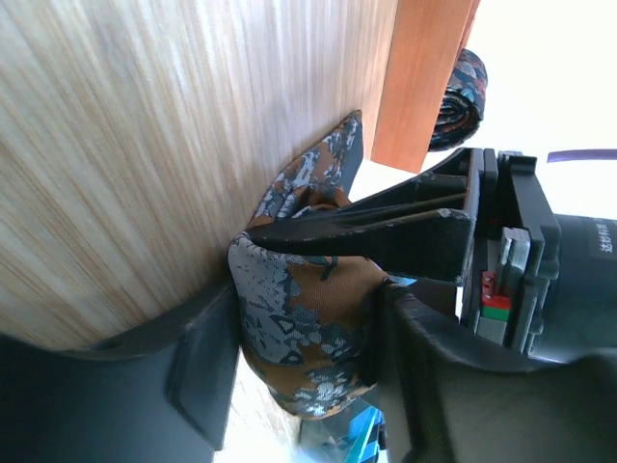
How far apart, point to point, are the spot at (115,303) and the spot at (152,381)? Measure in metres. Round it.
Straight line: 0.04 metres.
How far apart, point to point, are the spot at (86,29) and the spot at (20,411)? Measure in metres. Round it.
Straight line: 0.06 metres.
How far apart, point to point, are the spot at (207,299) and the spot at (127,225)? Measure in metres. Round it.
Straight line: 0.03 metres.
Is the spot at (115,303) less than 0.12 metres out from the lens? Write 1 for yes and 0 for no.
1
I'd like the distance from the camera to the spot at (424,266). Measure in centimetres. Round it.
Close to 11 centimetres.
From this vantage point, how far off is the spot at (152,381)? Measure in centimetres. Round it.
The spot at (152,381) sits about 6 centimetres away.
